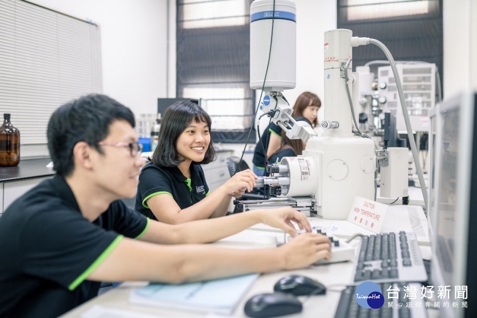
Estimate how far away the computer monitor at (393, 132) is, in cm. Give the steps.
Edge pixels: (392, 112), (392, 147)
Actual span ≈ 18.5 cm
Apparent span = 147 − 112 = 35 px
Focal length ≈ 380 px
Distance = focal length × actual span / apparent span = 380 × 18.5 / 35 = 200.9 cm
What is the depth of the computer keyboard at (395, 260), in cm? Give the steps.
Edge pixels: (354, 275), (427, 275)
Actual span ≈ 16.7 cm
Apparent span = 427 − 354 = 73 px
Distance = focal length × actual span / apparent span = 380 × 16.7 / 73 = 86.9 cm
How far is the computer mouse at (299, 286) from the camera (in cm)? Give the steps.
Edge pixels: (277, 281), (325, 292)
Actual span ≈ 9.7 cm
Apparent span = √((325 − 277)² + (292 − 281)²) = 49 px
Distance = focal length × actual span / apparent span = 380 × 9.7 / 49 = 75.2 cm
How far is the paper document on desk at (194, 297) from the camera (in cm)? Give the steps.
Edge pixels: (129, 298), (250, 287)
Actual span ≈ 23.4 cm
Apparent span = √((250 − 129)² + (298 − 287)²) = 121 px
Distance = focal length × actual span / apparent span = 380 × 23.4 / 121 = 73.5 cm
